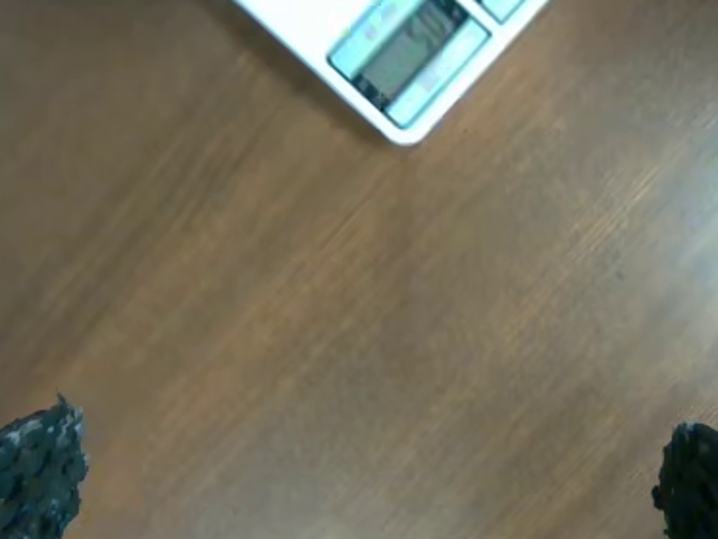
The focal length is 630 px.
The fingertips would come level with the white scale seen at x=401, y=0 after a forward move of 26.2 centimetres.
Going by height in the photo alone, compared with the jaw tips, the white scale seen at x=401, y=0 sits higher.
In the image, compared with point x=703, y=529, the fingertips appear higher.
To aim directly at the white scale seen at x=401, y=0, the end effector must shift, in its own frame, up.
